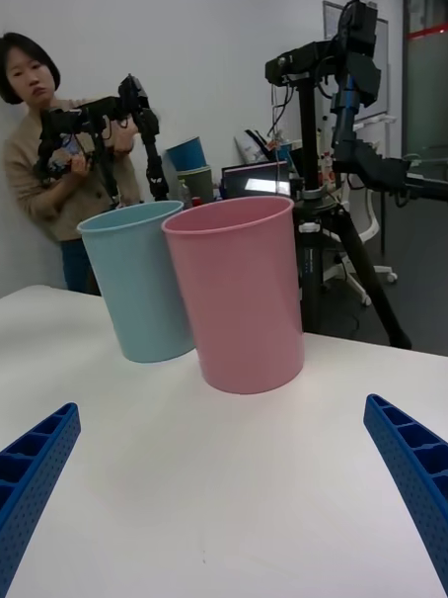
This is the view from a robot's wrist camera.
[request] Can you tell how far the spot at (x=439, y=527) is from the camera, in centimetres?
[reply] About 9.3 centimetres.
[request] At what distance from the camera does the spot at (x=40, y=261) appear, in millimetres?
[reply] The depth is 1627 millimetres.
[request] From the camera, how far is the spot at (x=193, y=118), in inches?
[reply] About 91.5 inches.
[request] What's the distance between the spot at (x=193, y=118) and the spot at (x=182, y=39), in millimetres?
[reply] About 417 millimetres apart.
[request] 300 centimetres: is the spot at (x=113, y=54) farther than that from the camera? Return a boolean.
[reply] False
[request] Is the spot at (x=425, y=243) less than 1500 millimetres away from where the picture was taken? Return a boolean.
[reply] False
